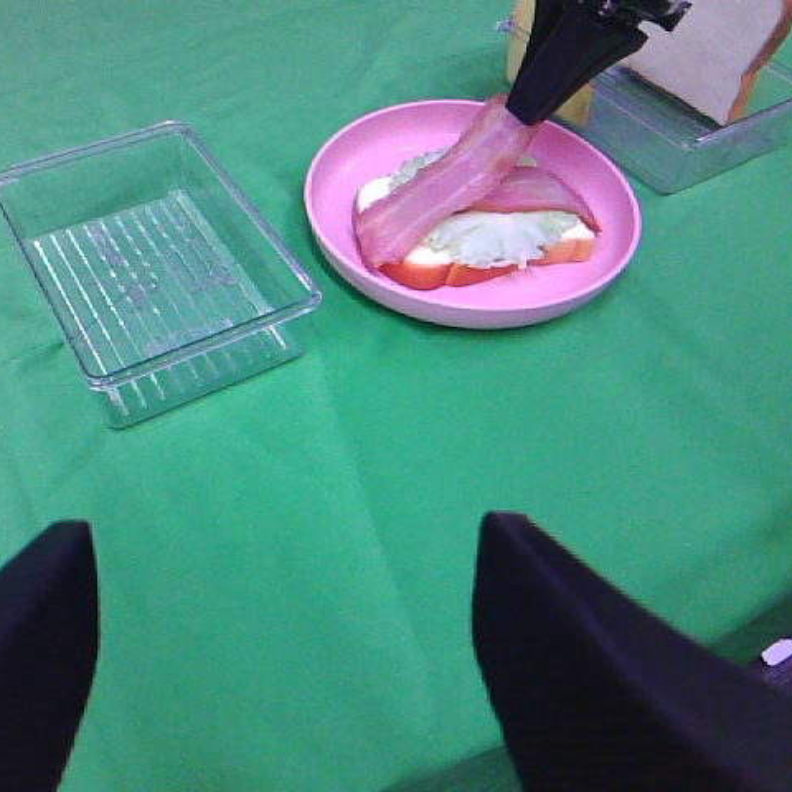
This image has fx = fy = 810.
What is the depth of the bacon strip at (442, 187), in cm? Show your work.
True span ≈ 12.3 cm
Endpoints: (363, 257), (518, 120)
Span in the image = sqrt((518 - 363)^2 + (257 - 120)^2) = 207 px
Depth = focal length * true span / span in the image = 810 * 12.3 / 207 = 48.1 cm
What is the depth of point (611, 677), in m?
0.078
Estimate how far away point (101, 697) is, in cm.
34.9
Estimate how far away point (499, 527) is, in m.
0.111
